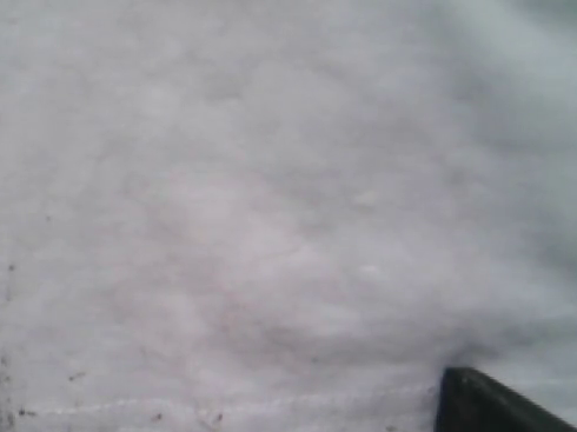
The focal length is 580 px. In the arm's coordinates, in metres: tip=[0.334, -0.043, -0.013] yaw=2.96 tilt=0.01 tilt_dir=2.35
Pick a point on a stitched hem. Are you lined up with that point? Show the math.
Stitched hem: at (209, 418)
Going straight down, the gripper lands at: (212, 402)
Gap right in the picture ≈ 0.000 m
Gap up in the picture ≈ -0.003 m
Picture right, in the arm's axes = (cos(yaw), sin(yaw)) = (cos(2.96), sin(2.96)) = (-0.984, 0.181)
Picture up, in the arm's axes = (-sin(yaw), cos(yaw)) = (-0.181, -0.984)
Move = gap right × picture right + gap up × picture up = 0.000 × (-0.984, 0.181) + (-0.003) × (-0.181, -0.984) = (0.001, 0.003) m
Goal = tip + move = (0.334, -0.043) + (0.001, 0.003) = (0.335, -0.040) m
Distance to move = √(0.001² + 0.003²) = 0.003 m
Lined up (within 0.02 m)? 0.003 < 0.02, so yes
